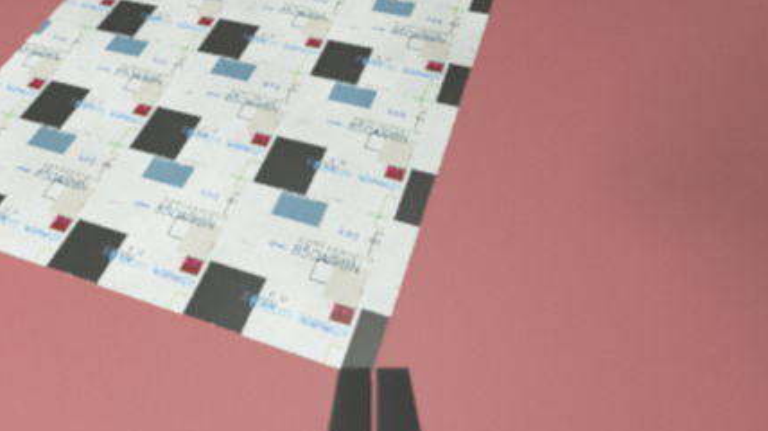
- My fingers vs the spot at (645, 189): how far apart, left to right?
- The horizontal offset in the image from the tool tip to the spot at (645, 189) is 99 millimetres to the right.
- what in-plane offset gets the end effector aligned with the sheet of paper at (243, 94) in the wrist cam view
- To face the sheet of paper head-on, the hand should translate 56 millimetres to the left and 0 millimetres up.
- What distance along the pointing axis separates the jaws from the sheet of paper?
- Projected onto the approach axis, the distance from the fingertips to the sheet of paper comes to 155 millimetres.
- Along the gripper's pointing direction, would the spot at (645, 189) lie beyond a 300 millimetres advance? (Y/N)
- N.
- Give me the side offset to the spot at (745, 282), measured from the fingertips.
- Centering the tool tip on the spot at (745, 282) calls for a sideways translation of 120 millimetres to the right.
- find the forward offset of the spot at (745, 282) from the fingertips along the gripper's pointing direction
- In the pointing direction, the distance still to close between the jaws and the spot at (745, 282) is 70 millimetres.
